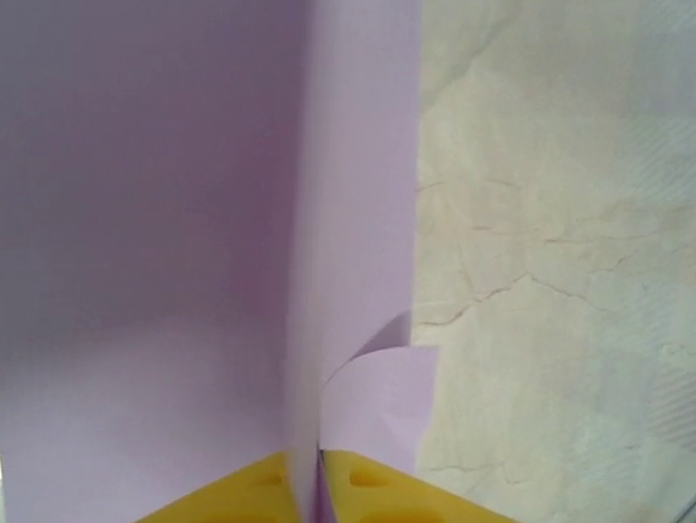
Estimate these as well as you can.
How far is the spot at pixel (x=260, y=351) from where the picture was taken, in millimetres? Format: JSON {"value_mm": 139}
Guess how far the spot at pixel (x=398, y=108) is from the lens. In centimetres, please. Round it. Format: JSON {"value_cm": 16}
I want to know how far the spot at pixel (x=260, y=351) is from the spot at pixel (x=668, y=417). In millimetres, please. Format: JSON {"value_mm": 390}
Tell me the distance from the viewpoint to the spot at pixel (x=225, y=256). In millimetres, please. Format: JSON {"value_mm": 127}
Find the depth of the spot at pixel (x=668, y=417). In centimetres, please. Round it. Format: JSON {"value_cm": 42}
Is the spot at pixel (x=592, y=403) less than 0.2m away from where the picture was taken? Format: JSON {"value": false}
